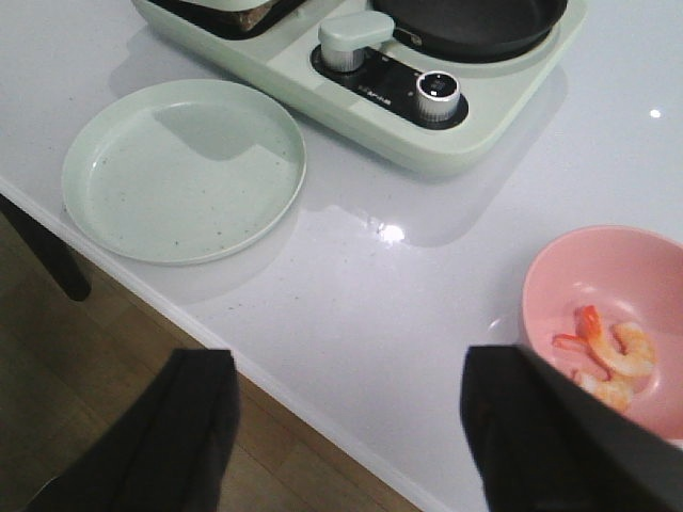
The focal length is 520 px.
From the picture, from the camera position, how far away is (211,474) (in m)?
0.090

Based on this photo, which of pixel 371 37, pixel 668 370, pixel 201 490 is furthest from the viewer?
pixel 371 37

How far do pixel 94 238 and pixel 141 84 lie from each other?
0.182m

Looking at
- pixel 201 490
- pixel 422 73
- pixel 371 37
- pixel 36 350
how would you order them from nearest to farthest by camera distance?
pixel 201 490, pixel 371 37, pixel 422 73, pixel 36 350

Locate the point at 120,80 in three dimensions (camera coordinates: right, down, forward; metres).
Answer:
(-0.203, -0.151, 0.491)

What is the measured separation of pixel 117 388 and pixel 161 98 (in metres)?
0.850

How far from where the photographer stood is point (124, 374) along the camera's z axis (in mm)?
1135

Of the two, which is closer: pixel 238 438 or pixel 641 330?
pixel 641 330

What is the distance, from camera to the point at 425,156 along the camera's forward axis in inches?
14.95

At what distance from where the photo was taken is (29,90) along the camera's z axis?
1.586 ft

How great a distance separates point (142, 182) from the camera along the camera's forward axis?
0.421m

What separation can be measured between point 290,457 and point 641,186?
834 millimetres

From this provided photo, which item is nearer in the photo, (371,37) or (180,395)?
(180,395)

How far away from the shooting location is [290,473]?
102.0 centimetres

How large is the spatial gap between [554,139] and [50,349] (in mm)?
1133

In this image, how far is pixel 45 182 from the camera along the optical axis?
426mm

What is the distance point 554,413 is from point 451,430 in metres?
0.258

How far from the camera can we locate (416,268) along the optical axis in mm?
389

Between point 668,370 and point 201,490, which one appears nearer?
point 201,490

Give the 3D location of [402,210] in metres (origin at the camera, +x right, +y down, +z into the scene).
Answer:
(0.051, -0.026, 0.416)

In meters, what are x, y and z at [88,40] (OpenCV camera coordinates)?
(-0.247, -0.201, 0.522)

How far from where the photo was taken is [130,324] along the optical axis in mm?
1198

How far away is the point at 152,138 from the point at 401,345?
27.0 cm
